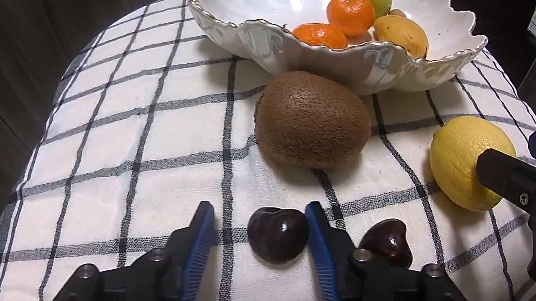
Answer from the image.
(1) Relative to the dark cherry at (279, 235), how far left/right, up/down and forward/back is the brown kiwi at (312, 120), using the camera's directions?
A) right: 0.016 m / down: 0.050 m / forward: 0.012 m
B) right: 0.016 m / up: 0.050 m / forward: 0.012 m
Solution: B
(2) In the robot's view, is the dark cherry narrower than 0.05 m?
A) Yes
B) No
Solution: A
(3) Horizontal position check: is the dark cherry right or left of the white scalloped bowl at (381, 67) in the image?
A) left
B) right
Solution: A
